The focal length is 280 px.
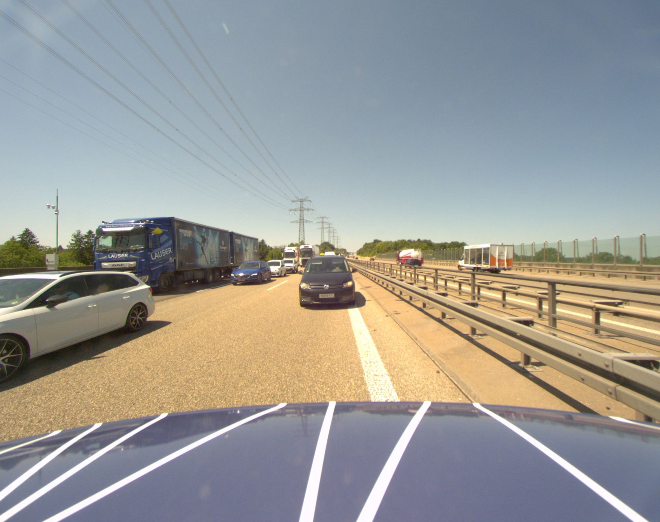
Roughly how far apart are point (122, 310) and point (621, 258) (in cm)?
3381

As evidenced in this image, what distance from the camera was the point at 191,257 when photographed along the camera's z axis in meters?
16.6

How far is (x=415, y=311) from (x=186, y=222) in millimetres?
14010

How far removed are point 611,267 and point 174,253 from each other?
33.7 m

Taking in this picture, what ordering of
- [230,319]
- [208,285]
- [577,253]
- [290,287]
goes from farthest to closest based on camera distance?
[577,253] > [208,285] > [290,287] > [230,319]

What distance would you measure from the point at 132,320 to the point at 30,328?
6.85 feet

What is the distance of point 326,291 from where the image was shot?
813 centimetres

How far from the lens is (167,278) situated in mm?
14180

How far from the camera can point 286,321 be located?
750 cm

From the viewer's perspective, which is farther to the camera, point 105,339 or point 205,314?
point 205,314

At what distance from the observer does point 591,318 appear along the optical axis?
5.22 meters

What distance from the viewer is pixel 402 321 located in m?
6.69

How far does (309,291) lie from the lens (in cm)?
837

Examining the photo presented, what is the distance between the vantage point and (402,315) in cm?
746

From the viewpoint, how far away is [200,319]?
8.12 meters

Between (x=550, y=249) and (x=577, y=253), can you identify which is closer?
(x=577, y=253)

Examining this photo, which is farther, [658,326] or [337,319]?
[337,319]

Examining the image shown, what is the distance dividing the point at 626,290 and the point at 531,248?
10.5 meters

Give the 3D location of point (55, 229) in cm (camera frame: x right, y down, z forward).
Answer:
(-1619, -187, 1670)

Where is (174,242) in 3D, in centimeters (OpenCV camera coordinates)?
(-825, -97, 1490)

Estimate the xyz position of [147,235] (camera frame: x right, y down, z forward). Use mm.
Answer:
(-8374, -1149, 12913)

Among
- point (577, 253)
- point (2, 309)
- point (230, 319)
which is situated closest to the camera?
point (2, 309)

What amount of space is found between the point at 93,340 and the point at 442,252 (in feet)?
215
